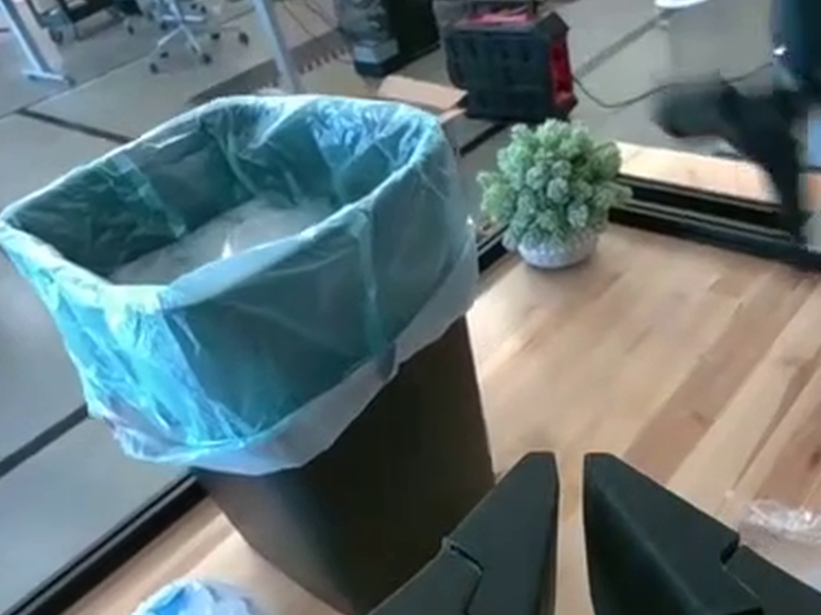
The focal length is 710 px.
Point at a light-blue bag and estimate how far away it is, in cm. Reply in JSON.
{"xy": [235, 356], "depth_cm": 30.3}
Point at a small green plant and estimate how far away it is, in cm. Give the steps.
Position in the image: (552, 192)
Opposite edges: (483, 193), (615, 174)
Apparent span = √((615 - 483)² + (193 - 174)²) = 133 px
Real span ≈ 13.3 cm
Depth = focal length × real span / apparent span = 710 × 13.3 / 133 = 71.0 cm
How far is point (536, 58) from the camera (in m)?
2.613
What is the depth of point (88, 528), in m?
1.665
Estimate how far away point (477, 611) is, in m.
0.060
